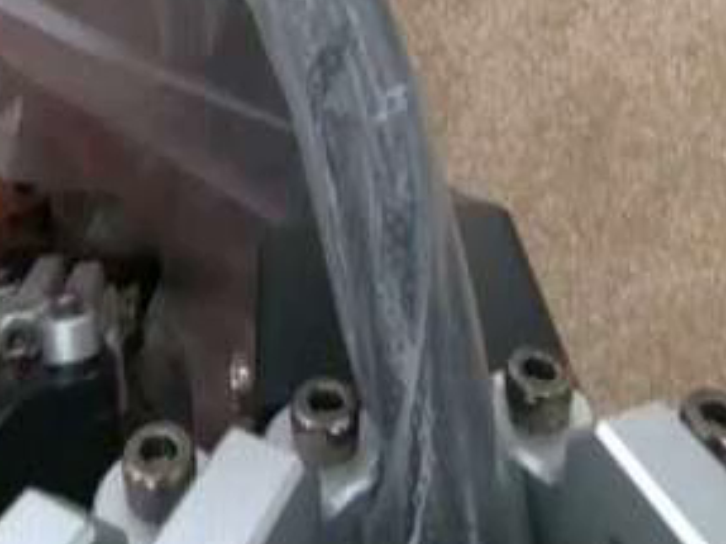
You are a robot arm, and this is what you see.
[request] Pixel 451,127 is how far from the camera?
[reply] Roughly 50.6cm from the viewpoint.
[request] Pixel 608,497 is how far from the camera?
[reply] Roughly 8.6cm from the viewpoint.
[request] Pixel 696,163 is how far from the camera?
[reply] Roughly 45.5cm from the viewpoint.
